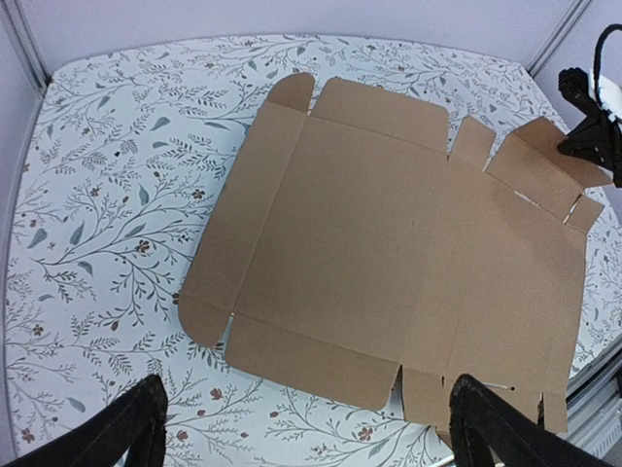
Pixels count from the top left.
distance camera point (344, 117)
Give it in cm. A rough figure will do. Say it as you would aloud.

forty centimetres

distance camera point (303, 169)
Give it in cm. A rough figure will do. Say it as you would aloud.

thirty-seven centimetres

distance camera point (158, 308)
Give it in cm. A rough figure will do. Say it as you would aloud.

thirty-one centimetres

